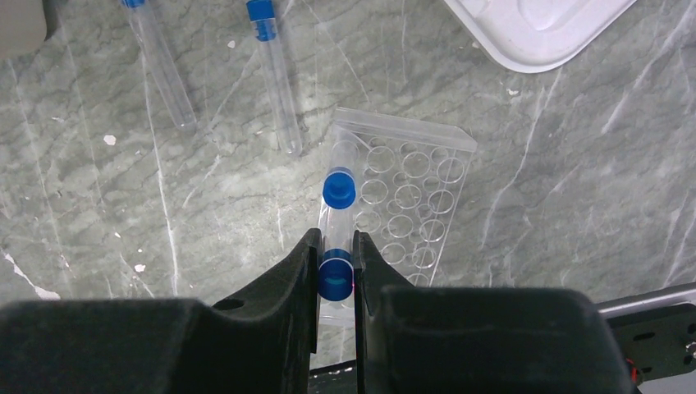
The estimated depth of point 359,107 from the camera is 209 millimeters.
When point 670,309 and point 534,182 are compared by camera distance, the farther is point 670,309.
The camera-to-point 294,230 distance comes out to 242 millimeters.
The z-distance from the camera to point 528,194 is 233 millimeters.
